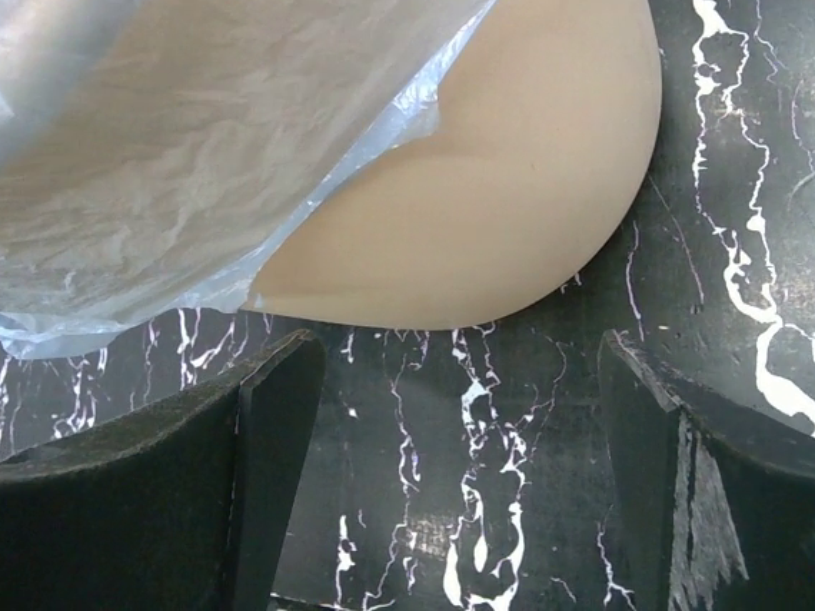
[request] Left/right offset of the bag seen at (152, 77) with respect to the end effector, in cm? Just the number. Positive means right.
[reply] -4.2
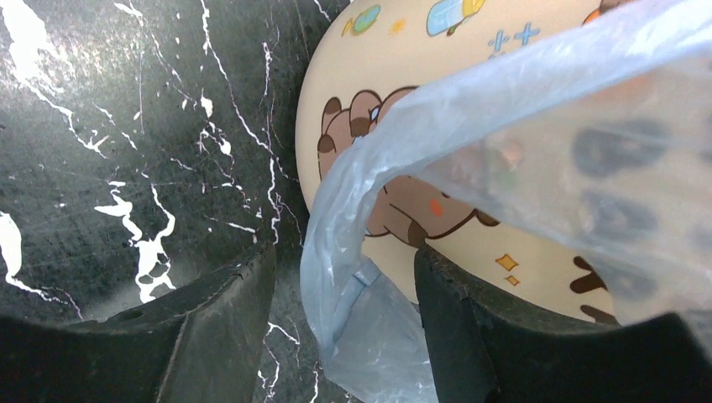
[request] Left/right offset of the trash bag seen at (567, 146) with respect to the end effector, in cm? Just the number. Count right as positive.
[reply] 6.3
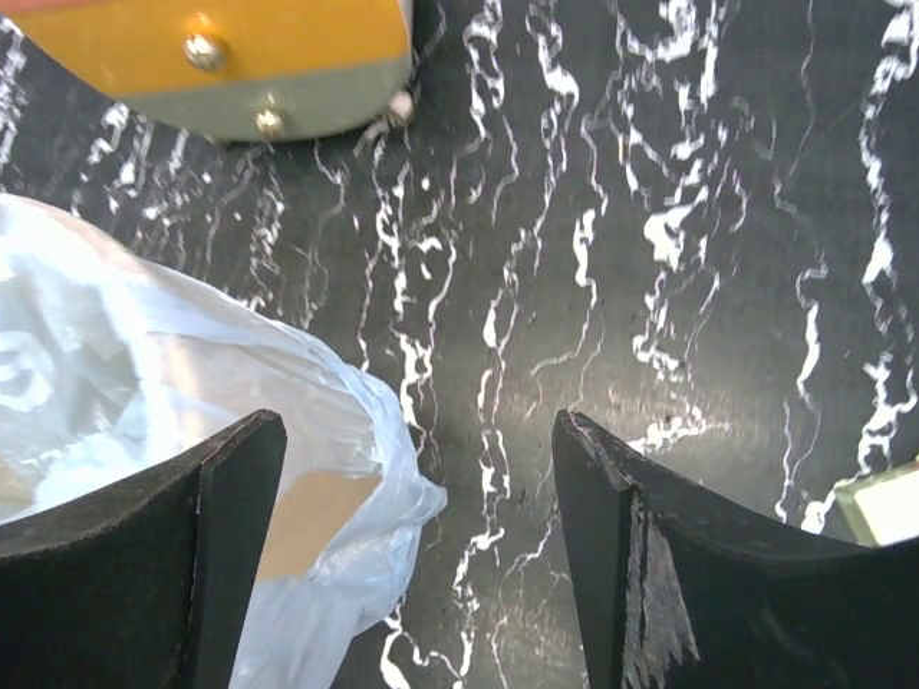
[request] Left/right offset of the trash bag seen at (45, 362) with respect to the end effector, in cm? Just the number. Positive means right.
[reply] -16.0
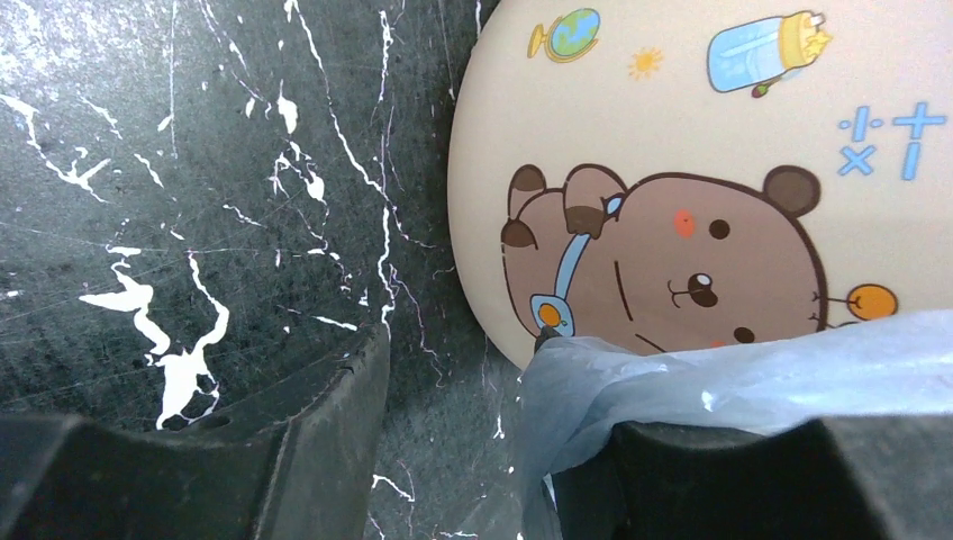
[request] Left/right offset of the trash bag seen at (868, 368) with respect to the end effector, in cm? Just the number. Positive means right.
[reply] 7.0
